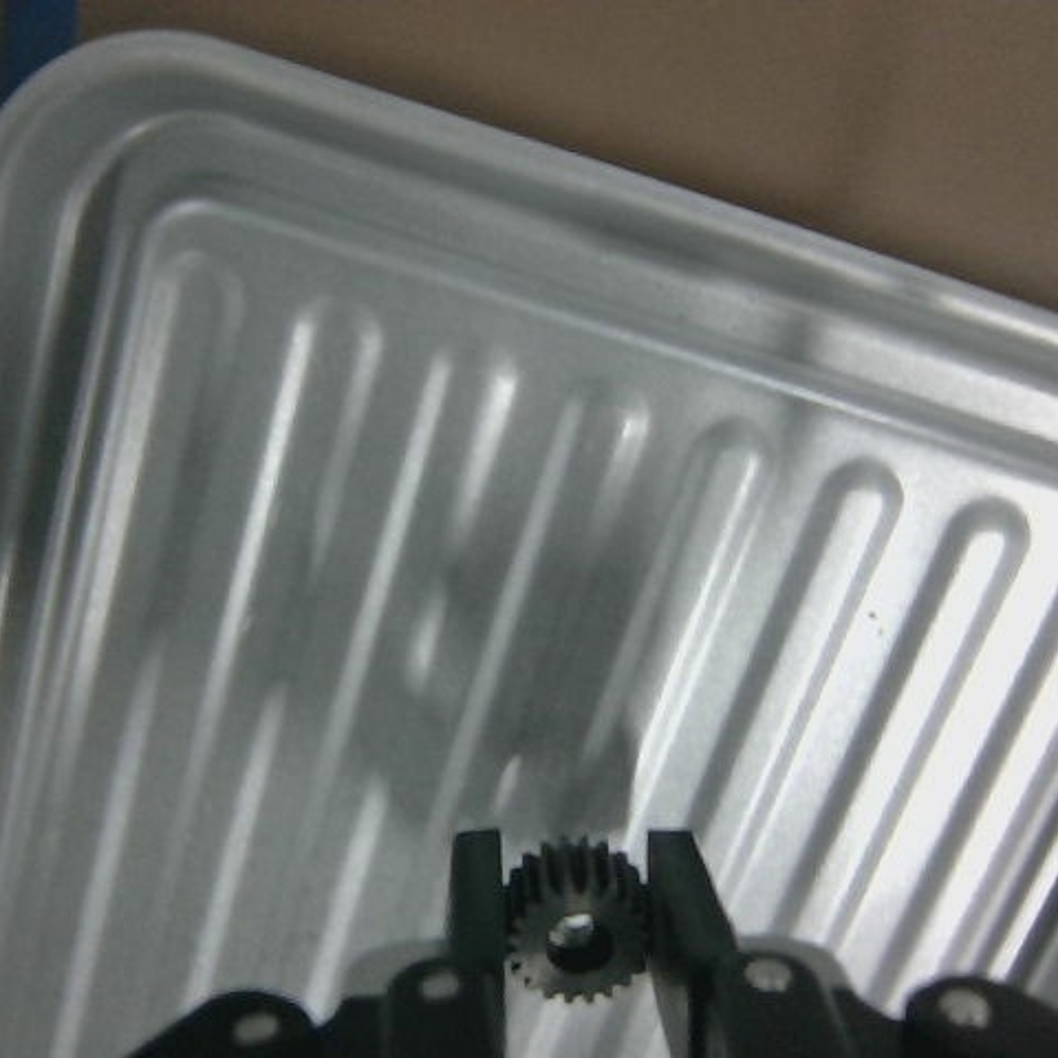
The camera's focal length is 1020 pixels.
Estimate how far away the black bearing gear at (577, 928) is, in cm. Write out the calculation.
Physical size ≈ 2.1 cm
Edge pixels: (575, 843), (580, 997)
Size in pixels = √((580 - 575)² + (997 - 843)²) = 154 px
Depth = focal length · physical size / size in pixels = 1020 · 2.1 / 154 = 13.9 cm
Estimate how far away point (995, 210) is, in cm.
14.3
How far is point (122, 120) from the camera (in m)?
0.134
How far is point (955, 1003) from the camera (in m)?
0.105
